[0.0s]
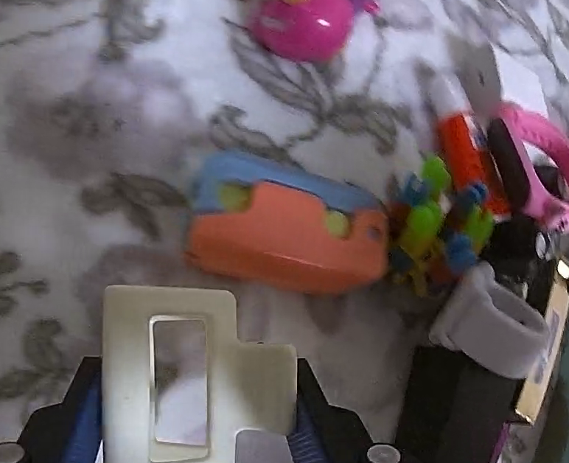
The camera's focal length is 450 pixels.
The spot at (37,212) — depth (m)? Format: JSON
{"result_m": 0.137}
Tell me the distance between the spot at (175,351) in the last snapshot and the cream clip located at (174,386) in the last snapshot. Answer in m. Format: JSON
{"result_m": 0.012}
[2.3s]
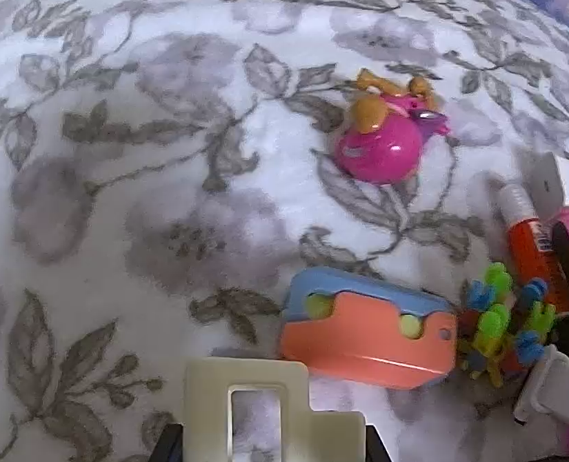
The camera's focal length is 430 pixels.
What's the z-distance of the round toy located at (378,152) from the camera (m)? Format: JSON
{"result_m": 0.185}
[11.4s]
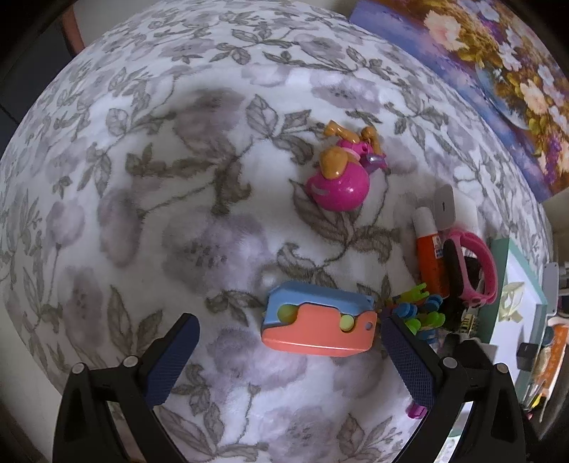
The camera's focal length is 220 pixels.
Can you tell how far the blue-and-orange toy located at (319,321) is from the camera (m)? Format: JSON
{"result_m": 0.119}
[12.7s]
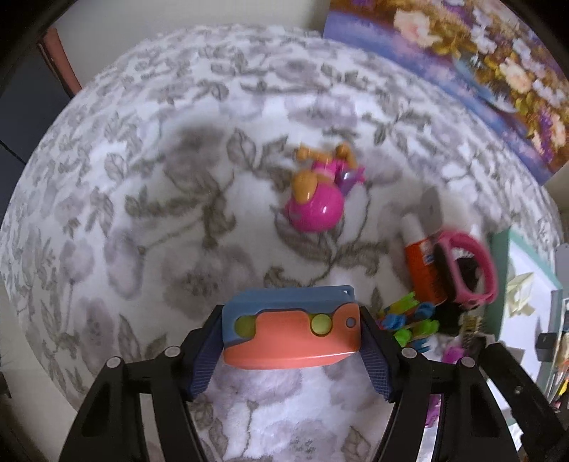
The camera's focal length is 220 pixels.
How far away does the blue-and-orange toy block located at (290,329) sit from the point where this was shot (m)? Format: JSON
{"result_m": 0.097}
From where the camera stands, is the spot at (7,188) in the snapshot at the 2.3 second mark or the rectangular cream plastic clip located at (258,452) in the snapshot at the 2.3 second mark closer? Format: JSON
{"result": "rectangular cream plastic clip located at (258,452) in the snapshot at the 2.3 second mark"}
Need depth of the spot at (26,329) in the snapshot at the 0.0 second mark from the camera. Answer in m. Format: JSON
{"result_m": 0.127}
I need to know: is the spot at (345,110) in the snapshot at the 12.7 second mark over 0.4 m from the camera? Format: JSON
{"result": false}
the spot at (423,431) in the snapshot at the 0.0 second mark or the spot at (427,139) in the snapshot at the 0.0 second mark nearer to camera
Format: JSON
{"result": "spot at (423,431) in the snapshot at the 0.0 second mark"}
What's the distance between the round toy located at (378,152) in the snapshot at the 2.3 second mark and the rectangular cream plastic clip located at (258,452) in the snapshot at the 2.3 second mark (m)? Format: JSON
{"result_m": 0.136}
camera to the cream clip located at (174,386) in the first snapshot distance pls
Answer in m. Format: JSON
{"result_m": 0.141}
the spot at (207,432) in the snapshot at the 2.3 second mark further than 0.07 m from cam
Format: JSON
{"result": true}
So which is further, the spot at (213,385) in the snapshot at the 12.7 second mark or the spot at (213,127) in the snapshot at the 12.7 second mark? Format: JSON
{"result": "spot at (213,127) in the snapshot at the 12.7 second mark"}
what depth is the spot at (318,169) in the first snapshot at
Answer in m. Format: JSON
{"result_m": 0.182}
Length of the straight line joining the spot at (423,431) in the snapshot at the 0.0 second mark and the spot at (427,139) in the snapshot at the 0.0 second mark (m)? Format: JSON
{"result_m": 0.130}
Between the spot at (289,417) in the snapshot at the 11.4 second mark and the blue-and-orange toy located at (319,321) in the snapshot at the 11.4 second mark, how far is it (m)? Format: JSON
{"result_m": 0.084}
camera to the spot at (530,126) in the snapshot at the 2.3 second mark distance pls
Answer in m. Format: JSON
{"result_m": 0.254}
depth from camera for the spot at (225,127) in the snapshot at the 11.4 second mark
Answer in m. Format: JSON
{"result_m": 0.147}
